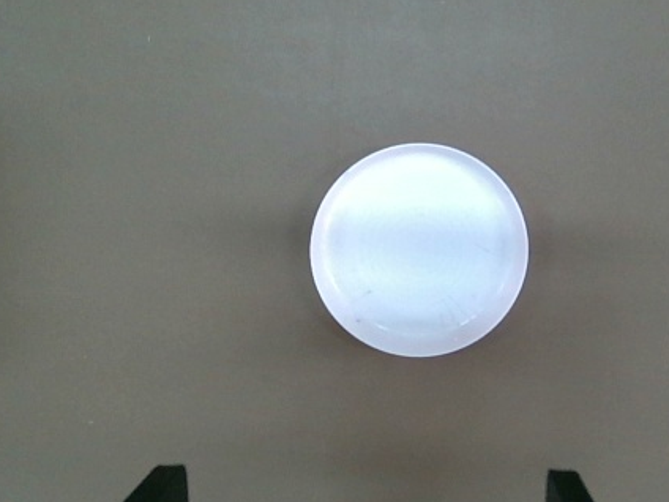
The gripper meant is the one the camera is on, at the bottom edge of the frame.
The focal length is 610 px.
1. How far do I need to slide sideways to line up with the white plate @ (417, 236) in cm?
1.8 cm right.
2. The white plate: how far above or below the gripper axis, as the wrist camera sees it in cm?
3.9 cm up.
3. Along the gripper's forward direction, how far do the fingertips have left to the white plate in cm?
36.8 cm.
